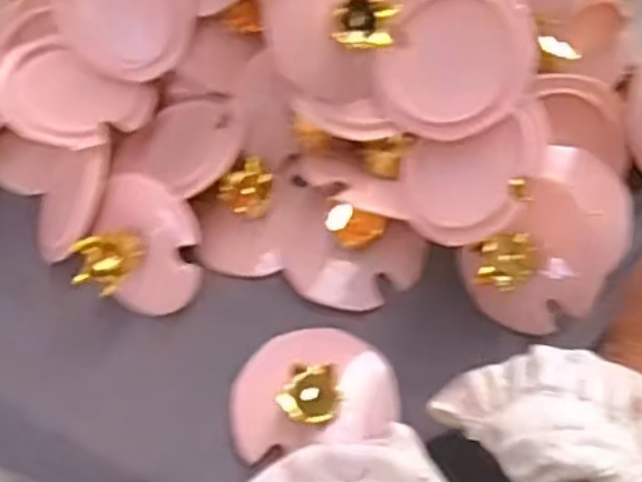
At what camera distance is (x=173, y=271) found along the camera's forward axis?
1.279ft

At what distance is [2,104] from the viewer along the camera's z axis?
40.0cm

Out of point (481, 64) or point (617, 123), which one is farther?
point (617, 123)

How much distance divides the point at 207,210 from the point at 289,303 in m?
0.064

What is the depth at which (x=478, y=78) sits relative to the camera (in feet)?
1.182

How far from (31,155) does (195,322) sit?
13.3 cm

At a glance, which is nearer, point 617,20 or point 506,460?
point 506,460

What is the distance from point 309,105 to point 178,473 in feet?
0.631

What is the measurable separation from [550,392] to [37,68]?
29.5cm

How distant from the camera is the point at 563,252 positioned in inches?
14.63

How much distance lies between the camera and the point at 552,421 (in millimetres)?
288

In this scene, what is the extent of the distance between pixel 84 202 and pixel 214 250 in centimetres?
6.9

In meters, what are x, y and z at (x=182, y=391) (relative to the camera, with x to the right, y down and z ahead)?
(-0.069, 0.076, 0.411)

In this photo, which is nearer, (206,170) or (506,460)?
(506,460)

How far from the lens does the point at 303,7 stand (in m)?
0.371

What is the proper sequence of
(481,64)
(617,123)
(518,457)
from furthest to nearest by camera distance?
(617,123) > (481,64) > (518,457)

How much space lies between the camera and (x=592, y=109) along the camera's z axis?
39.4cm

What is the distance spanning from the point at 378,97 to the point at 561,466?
7.61 inches

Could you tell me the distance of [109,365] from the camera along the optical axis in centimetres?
42.1

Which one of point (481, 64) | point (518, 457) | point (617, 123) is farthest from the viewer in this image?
point (617, 123)

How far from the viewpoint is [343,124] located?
38.8 centimetres

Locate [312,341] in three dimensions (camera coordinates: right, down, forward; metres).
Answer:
(-0.004, 0.049, 0.393)

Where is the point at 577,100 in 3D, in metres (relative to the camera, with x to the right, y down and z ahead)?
(0.128, -0.070, 0.392)
